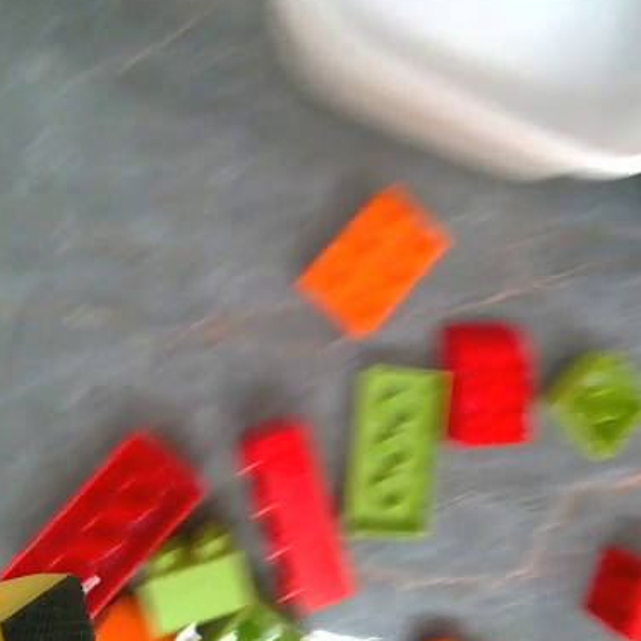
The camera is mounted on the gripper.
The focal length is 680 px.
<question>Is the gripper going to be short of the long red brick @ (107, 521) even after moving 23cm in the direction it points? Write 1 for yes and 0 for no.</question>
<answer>0</answer>
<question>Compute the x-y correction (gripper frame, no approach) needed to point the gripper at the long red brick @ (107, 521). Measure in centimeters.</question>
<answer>The alignment correction needed for the long red brick @ (107, 521) in the gripper frame is 9.5cm to the left and 7.2cm down.</answer>
